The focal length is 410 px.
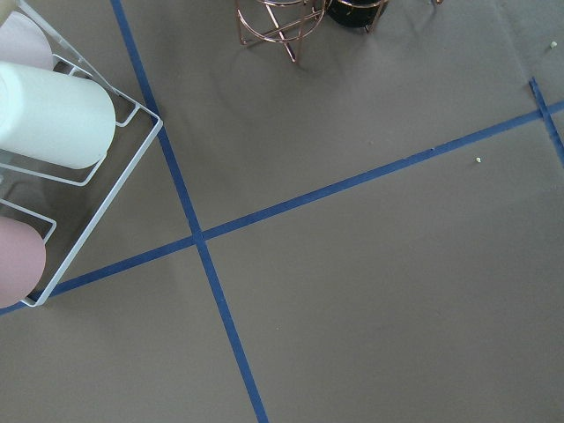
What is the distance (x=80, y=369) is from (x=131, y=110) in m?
0.271

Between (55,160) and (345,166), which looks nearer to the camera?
(55,160)

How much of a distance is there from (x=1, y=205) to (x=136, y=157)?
0.146 m

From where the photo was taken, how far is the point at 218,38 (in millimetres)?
447

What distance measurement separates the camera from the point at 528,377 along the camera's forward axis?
1.407 feet

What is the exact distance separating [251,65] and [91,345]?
0.337 meters

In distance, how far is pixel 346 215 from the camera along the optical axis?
1.431 feet

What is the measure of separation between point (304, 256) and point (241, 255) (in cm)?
6.6

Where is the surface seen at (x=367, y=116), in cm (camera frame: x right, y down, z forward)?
(9.3, -10.6, 44.6)

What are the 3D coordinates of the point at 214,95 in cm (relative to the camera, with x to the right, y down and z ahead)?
(-7.3, -12.7, 44.1)

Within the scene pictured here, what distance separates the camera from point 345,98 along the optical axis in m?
0.447

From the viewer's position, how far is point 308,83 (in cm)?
44.7

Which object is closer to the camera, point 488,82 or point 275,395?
point 275,395

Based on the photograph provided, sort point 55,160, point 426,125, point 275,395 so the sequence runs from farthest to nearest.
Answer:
point 426,125 → point 275,395 → point 55,160

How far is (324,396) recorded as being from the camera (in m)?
0.420

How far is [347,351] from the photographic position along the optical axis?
424 millimetres

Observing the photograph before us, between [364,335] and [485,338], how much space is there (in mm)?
128

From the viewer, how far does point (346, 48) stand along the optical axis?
45.1 centimetres

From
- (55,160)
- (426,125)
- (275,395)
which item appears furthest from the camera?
(426,125)

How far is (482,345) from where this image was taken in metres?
0.430

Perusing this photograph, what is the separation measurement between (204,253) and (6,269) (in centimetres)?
17.2

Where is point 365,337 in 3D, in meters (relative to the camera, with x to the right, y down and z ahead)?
(0.086, 0.129, 0.426)

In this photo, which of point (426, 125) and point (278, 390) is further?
point (426, 125)
